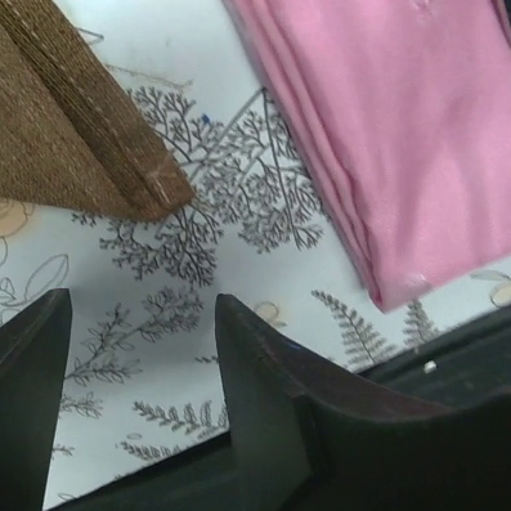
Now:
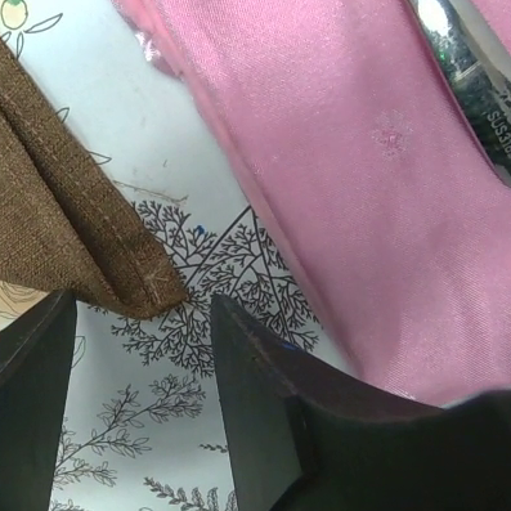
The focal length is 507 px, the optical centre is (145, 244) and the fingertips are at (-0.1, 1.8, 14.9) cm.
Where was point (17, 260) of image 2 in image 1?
out of view
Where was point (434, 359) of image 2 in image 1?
[442, 238]
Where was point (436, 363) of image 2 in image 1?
[444, 242]
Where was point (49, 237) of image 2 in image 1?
[34, 133]
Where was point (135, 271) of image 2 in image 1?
[133, 170]
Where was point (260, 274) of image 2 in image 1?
[268, 167]
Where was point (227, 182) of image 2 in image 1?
[237, 62]
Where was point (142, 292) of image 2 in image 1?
[145, 193]
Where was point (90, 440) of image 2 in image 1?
[73, 371]
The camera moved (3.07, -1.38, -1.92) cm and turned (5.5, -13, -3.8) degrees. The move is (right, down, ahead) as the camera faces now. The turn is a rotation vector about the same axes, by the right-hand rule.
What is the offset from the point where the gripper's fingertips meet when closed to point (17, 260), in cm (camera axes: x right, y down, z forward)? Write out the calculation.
Match in image 1: out of view, so can't triangulate
Depth by eye ≈ 15.6 cm
Right of the camera = (x - centre x) * depth / focal length = (17 - 145) * 15.6 / 507 = -3.9 cm
Down from the camera = (y - centre y) * depth / focal length = (260 - 244) * 15.6 / 507 = 0.5 cm
Offset = (right, down, depth) - fingertips = (-3.9, 0.5, 15.6) - (-0.1, 1.8, 14.9) = (-3.8, -1.3, 0.7) cm
Between the fingers? maybe
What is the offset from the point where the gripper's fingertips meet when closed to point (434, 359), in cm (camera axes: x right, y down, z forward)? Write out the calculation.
Match in image 1: (442, 238)
Lens distortion: small
With the camera's turn undone = (442, 238) rotated by (-5.5, 13, 3.8) degrees = (624, 318)
Shift in x = 624 - 434 = 190 px
Pixels from centre = 624 - 145 = 479 px
Depth = (focal length * move right - pixels from centre * move ahead) / shift = (507 * 3.07 - 479 * (-1.92)) / 190 = (1556.49 - (-919.68)) / 190 = 2476.17 / 190 = 13.0 cm
Right of the camera = (x - centre x) * depth / focal length = (434 - 145) * 13.0 / 507 = 7.4 cm
Down from the camera = (y - centre y) * depth / focal length = (359 - 244) * 13.0 / 507 = 2.9 cm
Offset = (right, down, depth) - fingertips = (7.4, 2.9, 13.0) - (-0.1, 1.8, 14.9) = (7.5, 1.1, -1.9) cm
Between the fingers? no
